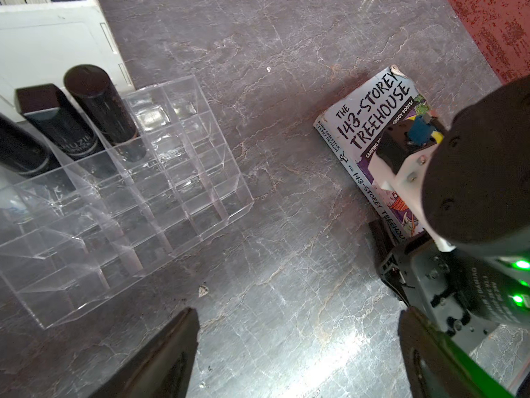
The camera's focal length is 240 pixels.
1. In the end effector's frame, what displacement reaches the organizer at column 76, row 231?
left: 17.4 cm; down: 2.7 cm; forward: 8.8 cm
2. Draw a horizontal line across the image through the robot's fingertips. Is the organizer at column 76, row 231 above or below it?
above
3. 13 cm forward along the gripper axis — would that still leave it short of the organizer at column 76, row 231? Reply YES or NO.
NO
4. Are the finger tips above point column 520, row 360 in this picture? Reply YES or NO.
YES
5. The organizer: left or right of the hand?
left
